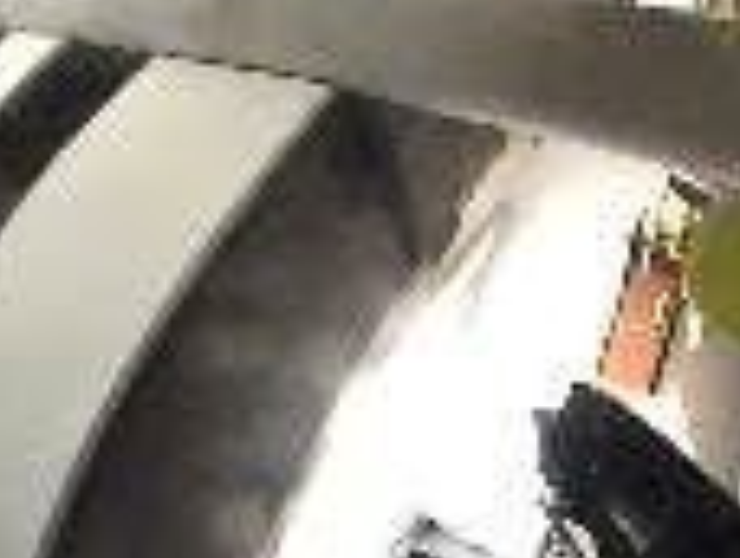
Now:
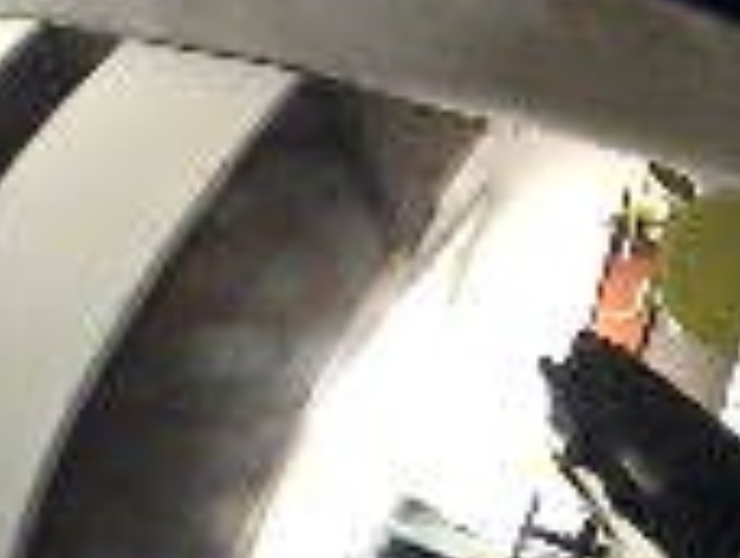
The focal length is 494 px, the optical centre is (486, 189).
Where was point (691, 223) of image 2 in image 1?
[708, 232]
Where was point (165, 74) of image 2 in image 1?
[194, 87]
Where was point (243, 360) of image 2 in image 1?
[269, 368]
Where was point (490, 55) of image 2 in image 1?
[511, 66]
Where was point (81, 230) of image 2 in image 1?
[113, 236]
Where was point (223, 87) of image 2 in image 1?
[252, 99]
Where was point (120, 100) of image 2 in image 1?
[150, 112]
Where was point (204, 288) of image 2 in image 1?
[235, 295]
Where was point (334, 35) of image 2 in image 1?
[359, 49]
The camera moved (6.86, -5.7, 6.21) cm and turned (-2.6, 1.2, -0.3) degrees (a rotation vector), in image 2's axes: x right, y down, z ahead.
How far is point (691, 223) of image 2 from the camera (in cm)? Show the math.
Match in image 1: (708, 232)
Lens distortion: too large to triangulate
Depth by eye ≈ 135.3 cm
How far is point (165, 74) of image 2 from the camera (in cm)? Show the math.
Match in image 1: (194, 87)
Lens distortion: too large to triangulate
Depth by eye ≈ 219.5 cm
